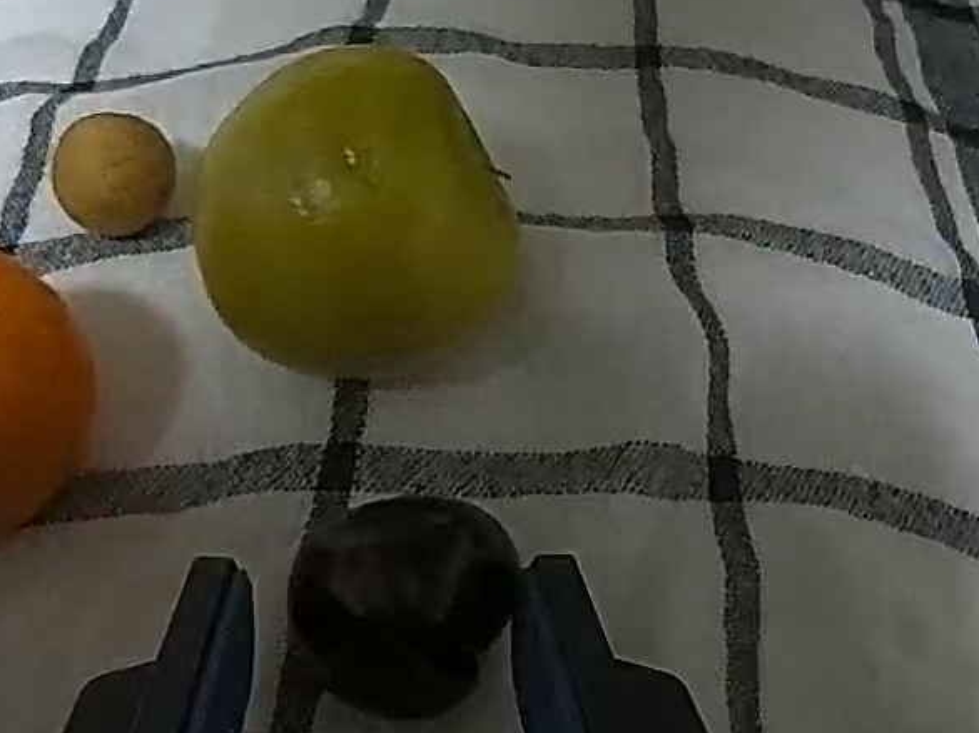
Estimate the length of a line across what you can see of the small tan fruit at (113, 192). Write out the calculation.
Real size ≈ 2.3 cm
Edge pixels: (111, 110), (115, 239)
Size in the image = √((115 − 111)² + (239 − 110)²) = 129 px
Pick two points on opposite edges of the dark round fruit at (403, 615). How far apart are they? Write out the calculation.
Real size ≈ 2.7 cm
Edge pixels: (403, 496), (403, 718)
Size in the image = 718 − 496 = 222 px
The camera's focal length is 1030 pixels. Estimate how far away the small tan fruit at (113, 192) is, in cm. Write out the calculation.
Distance from the camera = focal length × real size / size in the image = 1030 × 2.3 / 129 = 18.4 cm
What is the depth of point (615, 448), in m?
0.150
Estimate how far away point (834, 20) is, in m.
0.220
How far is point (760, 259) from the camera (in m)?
0.173
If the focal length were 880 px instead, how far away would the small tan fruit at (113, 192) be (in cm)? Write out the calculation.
Distance from the camera = focal length × real size / size in the image = 880 × 2.3 / 129 = 15.7 cm
